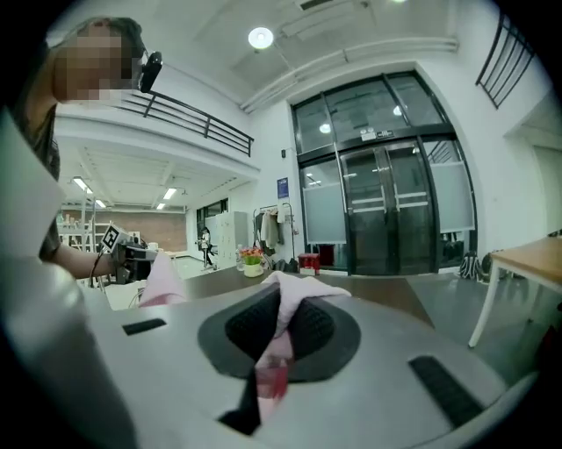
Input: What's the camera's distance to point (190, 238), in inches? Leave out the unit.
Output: 231.6
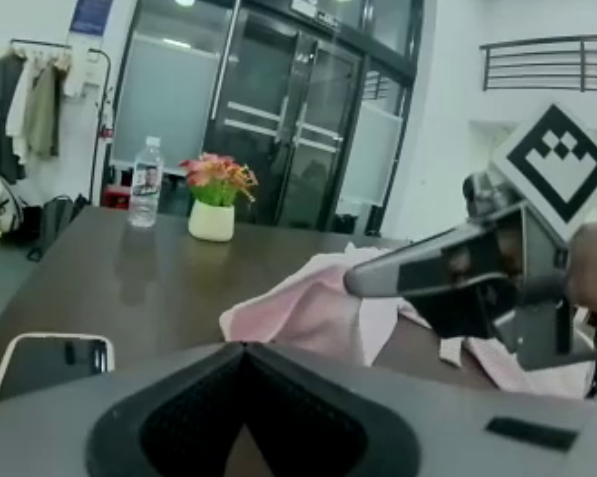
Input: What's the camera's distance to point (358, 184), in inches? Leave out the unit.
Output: 142.2
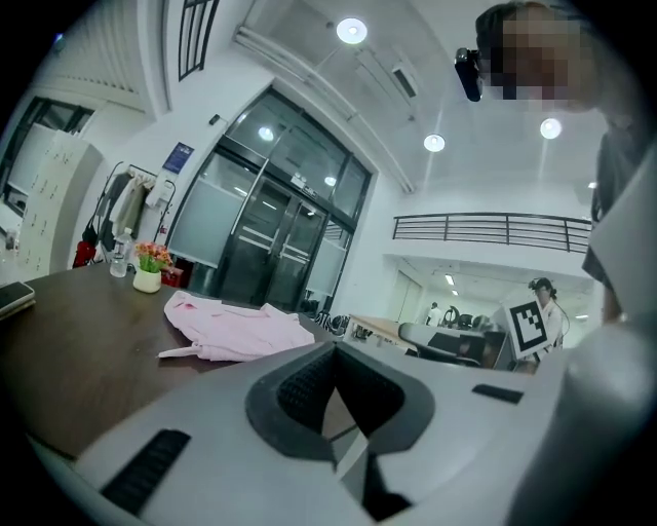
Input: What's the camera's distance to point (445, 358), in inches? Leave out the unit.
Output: 5.9
